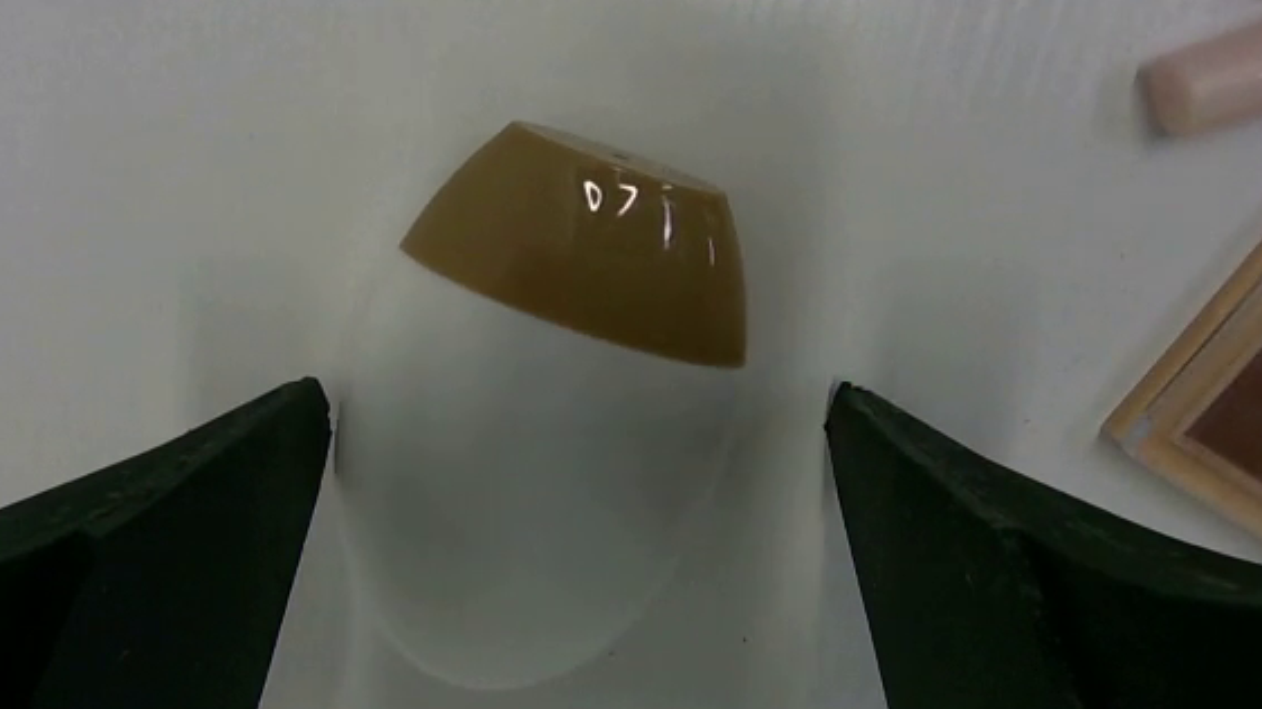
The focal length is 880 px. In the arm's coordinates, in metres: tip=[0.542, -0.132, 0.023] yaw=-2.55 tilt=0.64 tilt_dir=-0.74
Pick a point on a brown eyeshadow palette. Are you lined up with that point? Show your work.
Brown eyeshadow palette: at (1224, 418)
Where the gripper would land if lowered vertically: (577, 404)
Offset right in the image ≈ 0.104 m
Offset up in the image ≈ 0.000 m
Image right, in the arm's axes = (cos(yaw), sin(yaw)) = (cos(-2.55), sin(-2.55)) = (-0.830, -0.558)
Image up, in the arm's axes = (-sin(yaw), cos(yaw)) = (0.558, -0.830)
Move = offset right * image right + offset up * image up = 0.104 * (-0.830, -0.558) + 0.000 * (0.558, -0.830) = (-0.086, -0.058) m
New position = tip + move = (0.542, -0.132) + (-0.086, -0.058) = (0.456, -0.190) m
Length of the move = sqrt((-0.086)^2 + (-0.058)^2) = 0.104 m
Lined up (within 0.02 m)? 0.104 >= 0.02, so no
